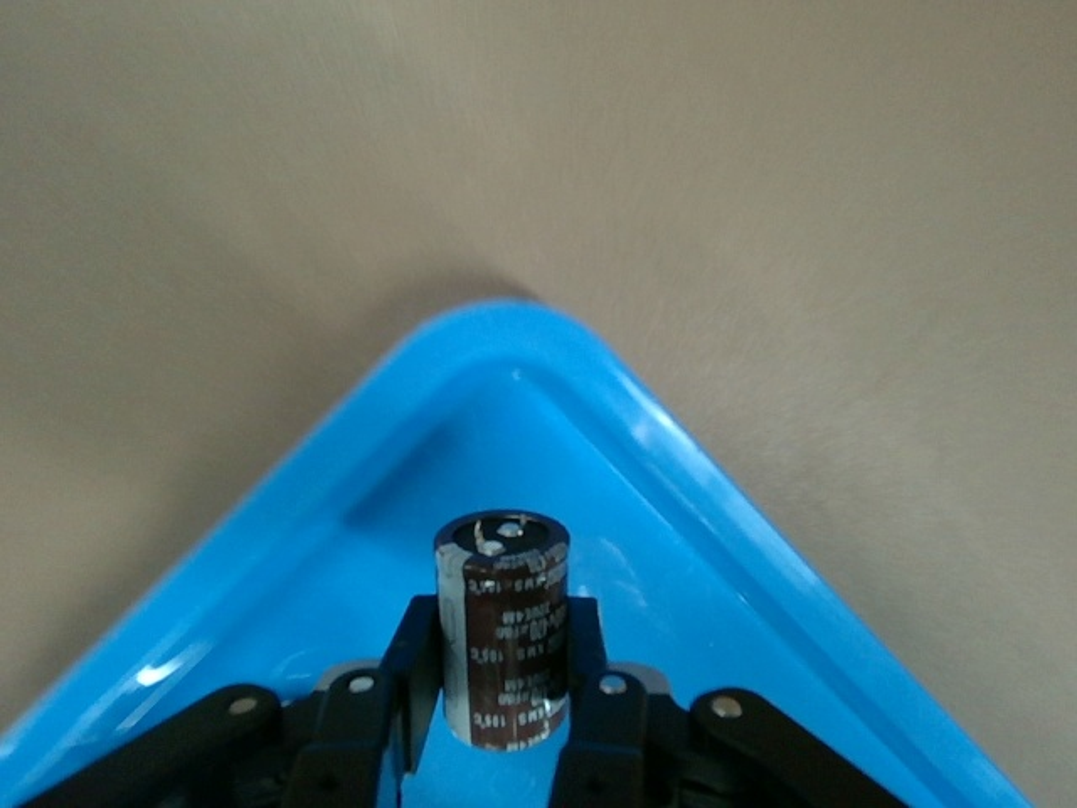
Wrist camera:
- the capacitor near (502,559)_width: 0.03 m
- the capacitor near (502,559) longest visible dimension: 0.05 m
